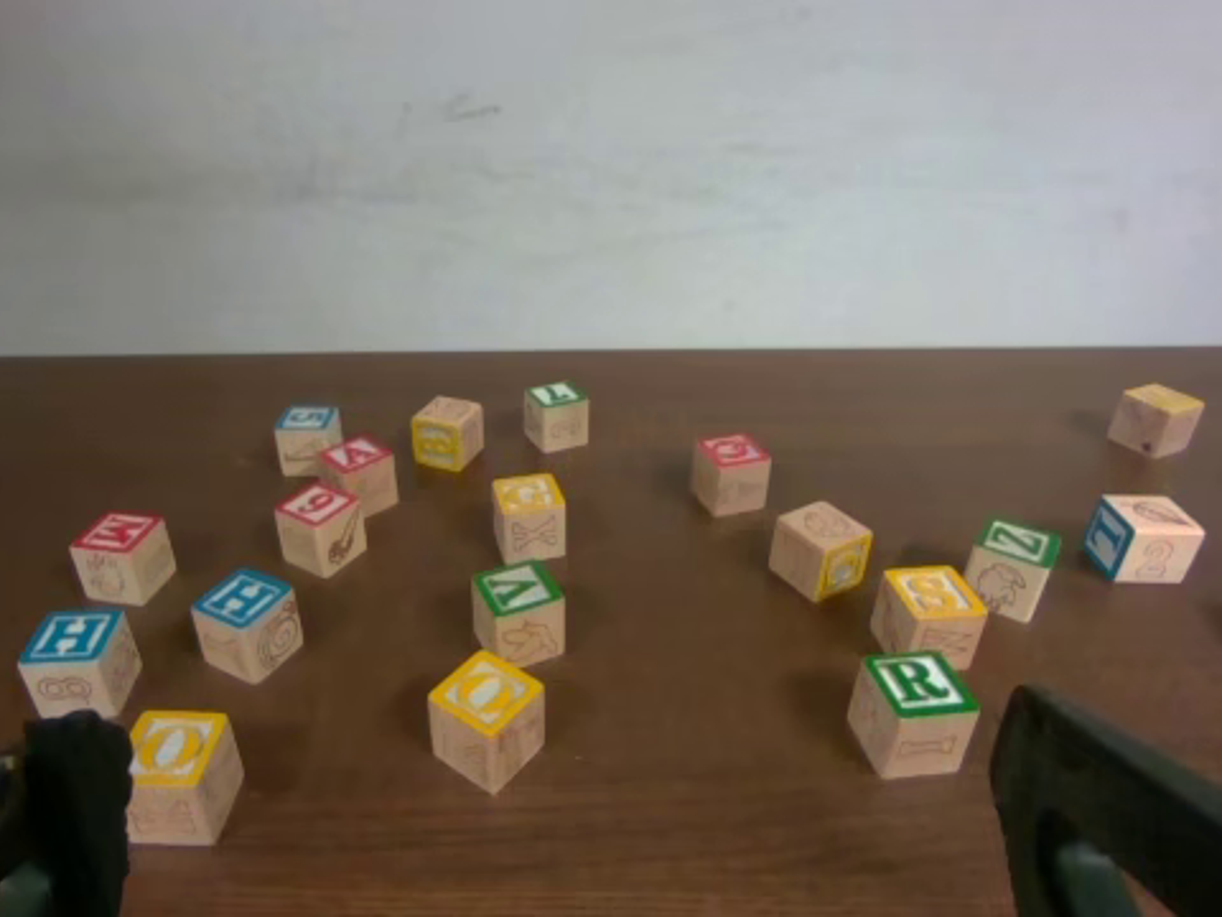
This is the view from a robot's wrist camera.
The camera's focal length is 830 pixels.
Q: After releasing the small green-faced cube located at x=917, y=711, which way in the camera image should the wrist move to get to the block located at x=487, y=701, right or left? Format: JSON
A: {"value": "left"}
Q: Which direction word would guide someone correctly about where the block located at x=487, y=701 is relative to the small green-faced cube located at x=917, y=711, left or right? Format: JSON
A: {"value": "left"}
